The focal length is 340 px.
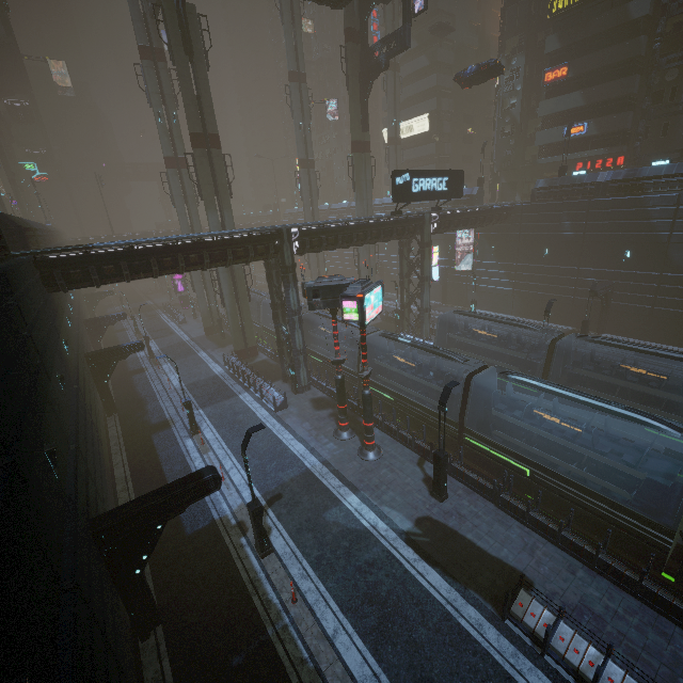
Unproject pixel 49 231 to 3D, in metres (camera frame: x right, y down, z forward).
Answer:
(-31.01, -11.73, 36.28)

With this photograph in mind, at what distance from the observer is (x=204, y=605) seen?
1216 cm

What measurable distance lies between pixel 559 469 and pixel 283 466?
13162mm

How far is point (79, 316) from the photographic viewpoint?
99.8ft

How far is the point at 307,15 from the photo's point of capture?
6838cm

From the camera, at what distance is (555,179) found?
3278 centimetres

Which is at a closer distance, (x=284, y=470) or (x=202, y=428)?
(x=284, y=470)

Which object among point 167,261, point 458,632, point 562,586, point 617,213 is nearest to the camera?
point 458,632

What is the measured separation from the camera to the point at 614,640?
10266mm

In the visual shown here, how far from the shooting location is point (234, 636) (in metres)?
11.2

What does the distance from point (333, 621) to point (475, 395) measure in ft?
36.4

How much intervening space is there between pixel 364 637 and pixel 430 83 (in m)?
64.7

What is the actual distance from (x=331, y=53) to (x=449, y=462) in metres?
83.7

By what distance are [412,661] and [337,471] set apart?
8518 mm

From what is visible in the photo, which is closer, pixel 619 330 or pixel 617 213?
pixel 617 213

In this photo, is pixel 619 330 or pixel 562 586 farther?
pixel 619 330

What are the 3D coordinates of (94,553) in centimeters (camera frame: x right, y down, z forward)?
(-669, 574, 925)

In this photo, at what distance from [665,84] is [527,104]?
13.6 metres

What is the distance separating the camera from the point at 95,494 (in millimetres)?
12156

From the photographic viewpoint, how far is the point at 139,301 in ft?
210

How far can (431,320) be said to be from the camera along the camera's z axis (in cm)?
3981

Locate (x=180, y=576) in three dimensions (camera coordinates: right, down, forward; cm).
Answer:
(-622, 911, 1322)

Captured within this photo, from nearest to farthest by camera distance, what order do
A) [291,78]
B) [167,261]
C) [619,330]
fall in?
1. [167,261]
2. [619,330]
3. [291,78]
